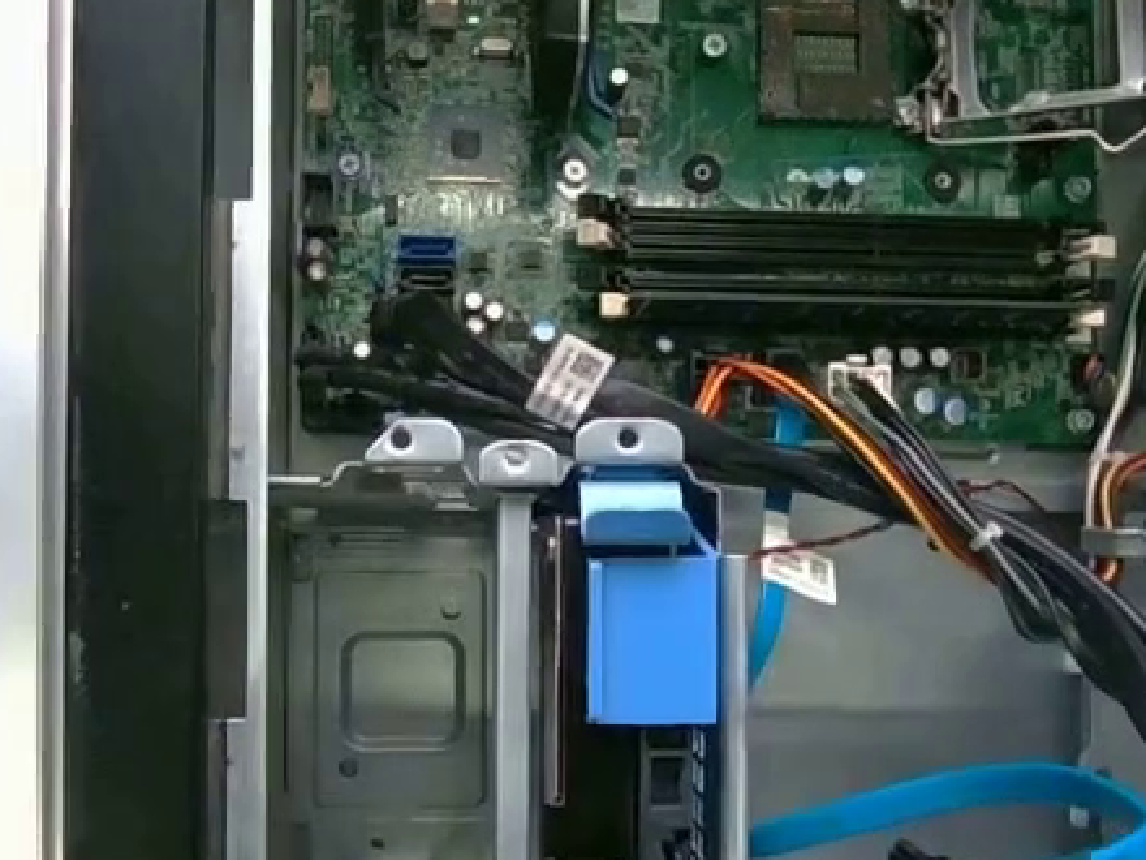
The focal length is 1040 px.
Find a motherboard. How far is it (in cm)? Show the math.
Pixel: (610, 108)
Edge pixels: (306, 160), (1095, 160)
Span in pixels = 1095 - 306 = 789 px
Physical span ≈ 24.0 cm
Depth = focal length · physical span / span in pixels = 1040 · 24.0 / 789 = 31.6 cm
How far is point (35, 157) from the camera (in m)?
0.318
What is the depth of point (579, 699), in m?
0.169
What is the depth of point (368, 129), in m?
0.304
